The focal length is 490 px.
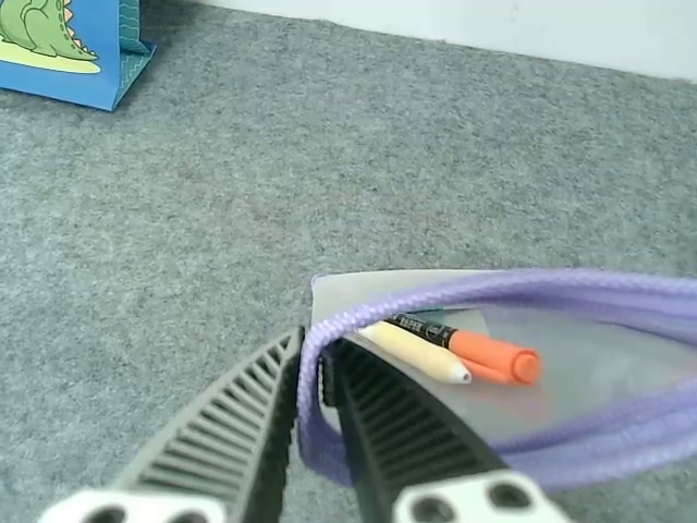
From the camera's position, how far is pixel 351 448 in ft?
0.342

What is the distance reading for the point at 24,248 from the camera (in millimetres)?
312

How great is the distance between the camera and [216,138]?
1.201ft

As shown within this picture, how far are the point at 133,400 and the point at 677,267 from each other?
0.360 m

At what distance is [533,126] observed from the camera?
0.395m

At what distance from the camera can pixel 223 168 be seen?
354 millimetres

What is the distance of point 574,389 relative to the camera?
274mm

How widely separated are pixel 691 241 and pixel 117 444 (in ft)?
1.292

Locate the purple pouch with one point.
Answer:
[566,288]

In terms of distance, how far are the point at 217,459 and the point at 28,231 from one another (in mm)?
299

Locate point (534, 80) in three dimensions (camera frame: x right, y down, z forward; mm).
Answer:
(160, -156, 421)

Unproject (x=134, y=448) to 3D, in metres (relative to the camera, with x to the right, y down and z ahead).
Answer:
(-0.112, 0.098, 0.261)

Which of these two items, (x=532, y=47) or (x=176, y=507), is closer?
(x=176, y=507)

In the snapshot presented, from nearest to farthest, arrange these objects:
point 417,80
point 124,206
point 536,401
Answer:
point 536,401 → point 124,206 → point 417,80

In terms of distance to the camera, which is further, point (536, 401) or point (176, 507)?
point (536, 401)

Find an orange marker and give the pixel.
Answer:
(492,355)

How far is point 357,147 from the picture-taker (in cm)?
37.2

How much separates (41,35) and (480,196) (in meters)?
0.336

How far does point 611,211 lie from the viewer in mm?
359

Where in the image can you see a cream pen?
(419, 351)
